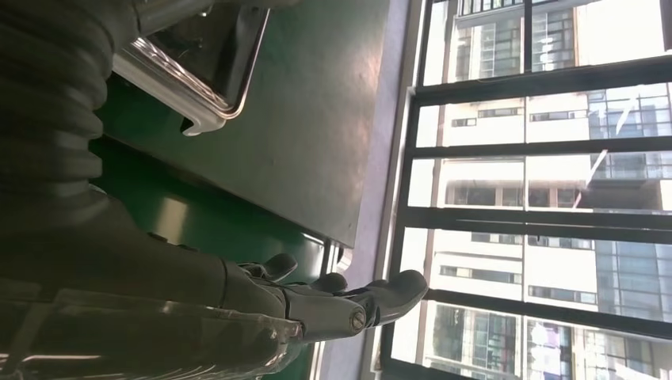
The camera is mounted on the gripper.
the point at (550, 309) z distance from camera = 181 centimeters
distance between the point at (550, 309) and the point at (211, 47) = 213 centimeters
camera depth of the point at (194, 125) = 25 centimeters
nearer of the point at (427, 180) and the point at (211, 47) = The point at (211, 47)
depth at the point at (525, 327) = 185 centimeters
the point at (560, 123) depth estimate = 193 centimeters
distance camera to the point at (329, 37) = 51 centimeters
